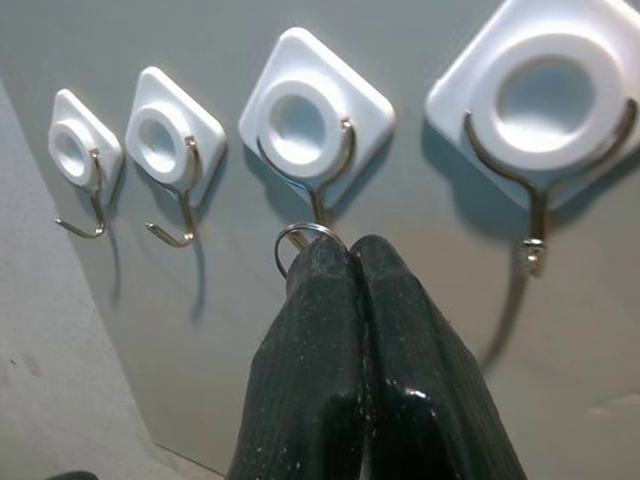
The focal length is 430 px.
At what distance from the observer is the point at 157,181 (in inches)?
6.84

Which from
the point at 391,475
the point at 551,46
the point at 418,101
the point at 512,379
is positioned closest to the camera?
the point at 391,475

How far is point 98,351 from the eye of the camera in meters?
0.296

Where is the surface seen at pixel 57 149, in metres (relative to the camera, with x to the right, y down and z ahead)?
(-0.120, -0.041, 0.193)

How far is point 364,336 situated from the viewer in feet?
0.225

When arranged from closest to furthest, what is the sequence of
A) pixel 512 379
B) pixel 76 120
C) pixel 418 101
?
pixel 418 101 → pixel 512 379 → pixel 76 120

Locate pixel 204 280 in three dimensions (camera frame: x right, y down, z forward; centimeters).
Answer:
(-5.4, 1.9, 20.0)

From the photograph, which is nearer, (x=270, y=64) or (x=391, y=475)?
(x=391, y=475)

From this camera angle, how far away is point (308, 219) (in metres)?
0.153

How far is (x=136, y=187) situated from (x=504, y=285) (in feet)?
0.522

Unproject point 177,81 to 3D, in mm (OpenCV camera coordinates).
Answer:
(-52, -58, 156)

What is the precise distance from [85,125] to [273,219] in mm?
97

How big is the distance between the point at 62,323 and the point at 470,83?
0.324m

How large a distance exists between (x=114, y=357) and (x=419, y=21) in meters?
0.274

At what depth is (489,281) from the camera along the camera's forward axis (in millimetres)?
130

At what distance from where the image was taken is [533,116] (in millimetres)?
97

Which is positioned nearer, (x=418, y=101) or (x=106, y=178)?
(x=418, y=101)

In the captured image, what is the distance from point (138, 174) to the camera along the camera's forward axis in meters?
0.191

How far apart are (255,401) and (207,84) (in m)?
0.124

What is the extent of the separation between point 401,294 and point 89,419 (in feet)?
1.293

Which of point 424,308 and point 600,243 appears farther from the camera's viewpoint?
point 600,243

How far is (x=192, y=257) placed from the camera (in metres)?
0.198

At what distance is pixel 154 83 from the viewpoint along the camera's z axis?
15.4cm
